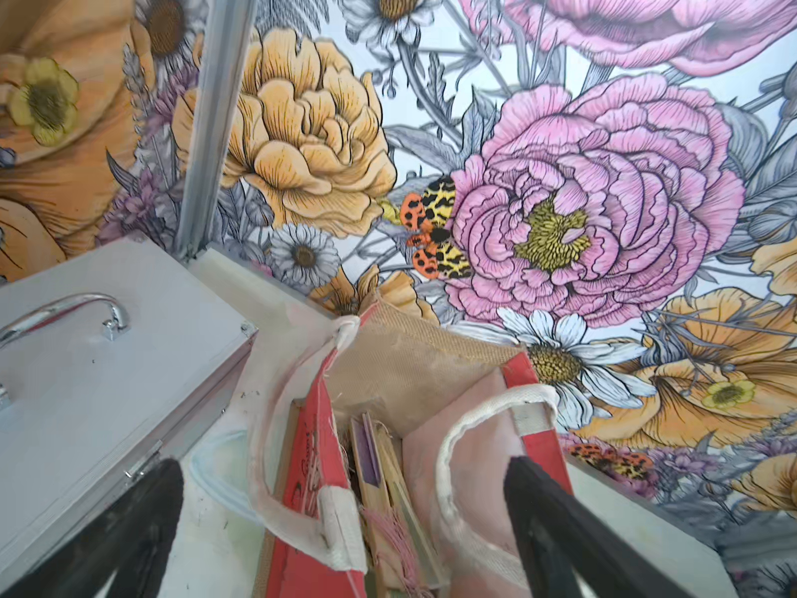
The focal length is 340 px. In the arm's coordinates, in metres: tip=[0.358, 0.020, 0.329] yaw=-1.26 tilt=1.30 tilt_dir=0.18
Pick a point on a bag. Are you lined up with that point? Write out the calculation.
Bag: pixel (400, 370)
Going straight down, the gripper lands at: (234, 573)
Error right in the picture ≈ 0.140 m
Error up in the picture ≈ 0.171 m
Picture right, in the arm's axes = (cos(yaw), sin(yaw)) = (cos(-1.26), sin(-1.26)) = (0.306, -0.952)
Picture up, in the arm's axes = (-sin(yaw), cos(yaw)) = (0.952, 0.306)
Move = error right × picture right + error up × picture up = 0.140 × (0.306, -0.952) + 0.171 × (0.952, 0.306) = (0.206, -0.081) m
New position = tip + move = (0.358, 0.020) + (0.206, -0.081) = (0.564, -0.061) m
Distance to move = √(0.206² + (-0.081)²) = 0.221 m
Lined up (within 0.02 m)? 0.221 ≥ 0.02, so no
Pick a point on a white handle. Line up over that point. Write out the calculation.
White handle: pixel (500, 561)
Going straight down, the gripper lands at: (234, 573)
Error right in the picture ≈ 0.193 m
Error up in the picture ≈ 0.014 m
Picture right, in the arm's axes = (cos(yaw), sin(yaw)) = (cos(-1.26), sin(-1.26)) = (0.306, -0.952)
Picture up, in the arm's axes = (-sin(yaw), cos(yaw)) = (0.952, 0.306)
Move = error right × picture right + error up × picture up = 0.193 × (0.306, -0.952) + 0.014 × (0.952, 0.306) = (0.072, -0.179) m
New position = tip + move = (0.358, 0.020) + (0.072, -0.179) = (0.430, -0.159) m
Distance to move = √(0.072² + (-0.179)²) = 0.193 m
Lined up to begin with (within 0.02 m)? 0.193 ≥ 0.02, so no
